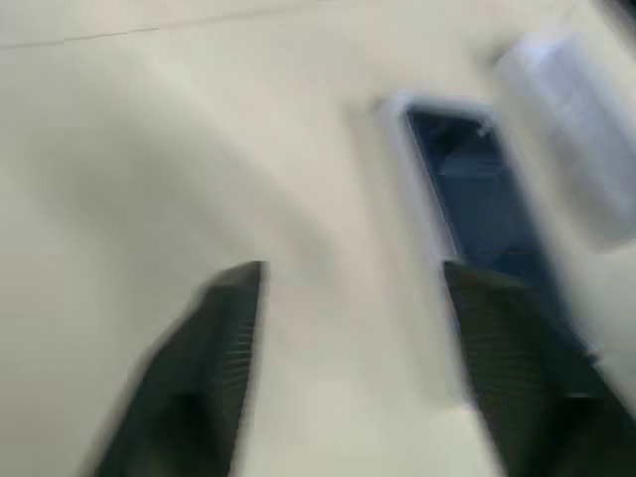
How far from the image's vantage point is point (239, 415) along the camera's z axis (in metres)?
0.07

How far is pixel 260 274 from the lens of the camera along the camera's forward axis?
0.321 feet

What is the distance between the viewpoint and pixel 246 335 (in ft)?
0.26

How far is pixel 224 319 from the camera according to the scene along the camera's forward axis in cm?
7.0

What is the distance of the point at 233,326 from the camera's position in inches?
2.77
